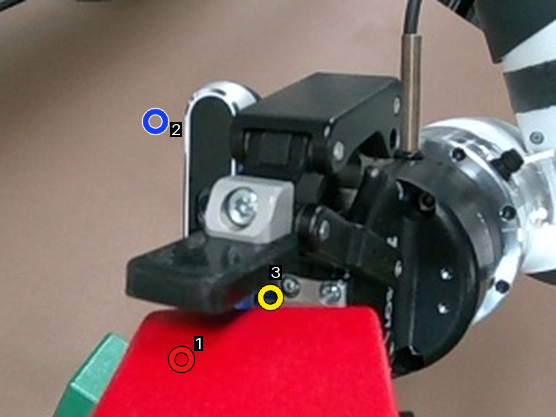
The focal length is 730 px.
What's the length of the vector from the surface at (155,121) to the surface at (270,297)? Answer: 57.5 cm
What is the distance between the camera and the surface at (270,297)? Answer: 22.7 cm
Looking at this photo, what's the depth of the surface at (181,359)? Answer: 13.3 cm
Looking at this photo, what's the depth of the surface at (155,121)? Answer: 77.5 cm
